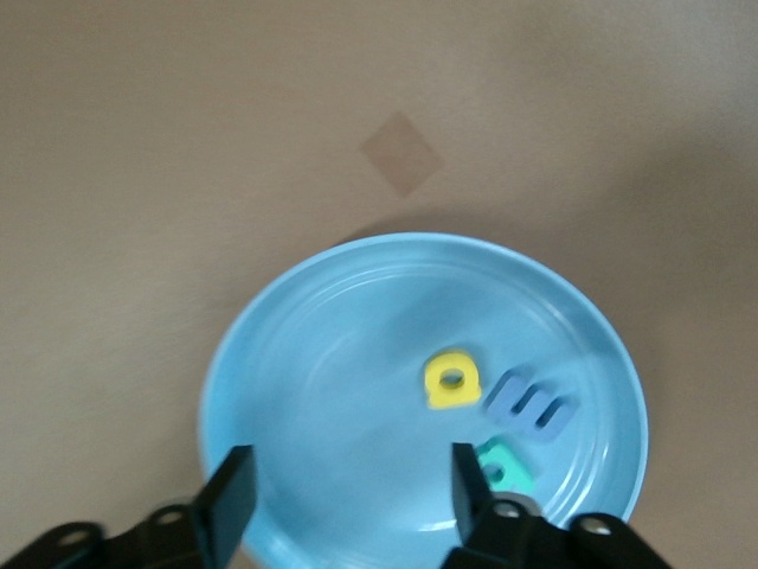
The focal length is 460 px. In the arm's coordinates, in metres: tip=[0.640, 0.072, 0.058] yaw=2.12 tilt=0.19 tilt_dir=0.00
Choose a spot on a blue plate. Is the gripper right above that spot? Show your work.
Blue plate: at (314, 382)
Going straight down, the gripper lands at: (372, 391)
Offset right in the picture ≈ -0.027 m
Offset up in the picture ≈ 0.005 m
Picture right, in the arm's axes = (cos(yaw), sin(yaw)) = (cos(2.12), sin(2.12)) = (-0.522, 0.853)
Picture up, in the arm's axes = (-sin(yaw), cos(yaw)) = (-0.853, -0.522)
Move = offset right × picture right + offset up × picture up = -0.027 × (-0.522, 0.853) + 0.005 × (-0.853, -0.522) = (0.010, -0.026) m
Target = tip + move = (0.640, 0.072) + (0.010, -0.026) = (0.650, 0.046) m
Length of the move = √(0.010² + (-0.026)²) = 0.028 m
Lined up (within 0.02 m)? 0.028 ≥ 0.02, so no
